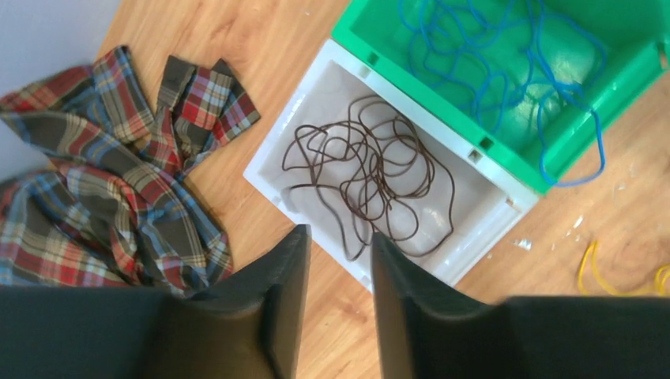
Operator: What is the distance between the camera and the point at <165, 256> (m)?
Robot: 0.362 m
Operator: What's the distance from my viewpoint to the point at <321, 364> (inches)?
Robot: 14.0 in
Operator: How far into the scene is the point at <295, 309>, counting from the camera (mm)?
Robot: 119 mm
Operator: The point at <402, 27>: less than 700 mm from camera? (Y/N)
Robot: Y
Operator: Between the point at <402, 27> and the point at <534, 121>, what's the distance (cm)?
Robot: 12.9 cm
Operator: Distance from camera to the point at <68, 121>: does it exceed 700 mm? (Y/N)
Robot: N
